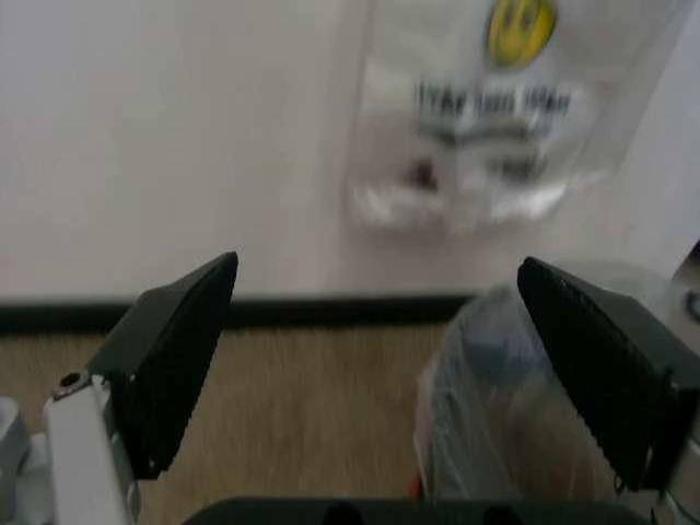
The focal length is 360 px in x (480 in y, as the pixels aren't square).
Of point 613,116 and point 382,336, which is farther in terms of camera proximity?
point 382,336

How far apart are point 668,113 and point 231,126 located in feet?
1.852

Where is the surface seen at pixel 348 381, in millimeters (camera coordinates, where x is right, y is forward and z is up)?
(1, 506, -125)

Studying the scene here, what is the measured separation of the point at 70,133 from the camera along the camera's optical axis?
1.205 feet

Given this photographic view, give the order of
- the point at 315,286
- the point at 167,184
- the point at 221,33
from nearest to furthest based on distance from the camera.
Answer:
1. the point at 221,33
2. the point at 167,184
3. the point at 315,286

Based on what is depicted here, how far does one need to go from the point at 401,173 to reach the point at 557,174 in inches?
9.44

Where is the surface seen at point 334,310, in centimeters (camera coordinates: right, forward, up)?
(-2.2, 56.6, -5.5)

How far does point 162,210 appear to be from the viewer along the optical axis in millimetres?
433

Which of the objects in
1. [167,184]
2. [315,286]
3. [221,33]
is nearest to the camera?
[221,33]

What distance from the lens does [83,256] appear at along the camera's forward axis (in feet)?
1.478

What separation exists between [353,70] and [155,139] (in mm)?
222

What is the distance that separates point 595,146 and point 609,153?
0.084 ft

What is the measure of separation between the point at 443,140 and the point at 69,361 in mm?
512

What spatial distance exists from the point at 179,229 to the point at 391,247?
28.7 centimetres

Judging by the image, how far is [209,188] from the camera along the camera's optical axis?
42.6 cm

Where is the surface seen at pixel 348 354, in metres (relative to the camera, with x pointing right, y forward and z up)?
(0.001, 0.533, -0.102)

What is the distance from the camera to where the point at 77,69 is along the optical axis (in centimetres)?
33.7

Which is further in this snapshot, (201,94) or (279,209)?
(279,209)

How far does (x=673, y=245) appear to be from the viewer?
642mm

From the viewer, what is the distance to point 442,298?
0.605 meters

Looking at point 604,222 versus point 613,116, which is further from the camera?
point 604,222

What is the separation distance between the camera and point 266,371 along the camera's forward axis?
1.626 feet

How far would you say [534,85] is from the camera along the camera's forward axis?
39.5 cm
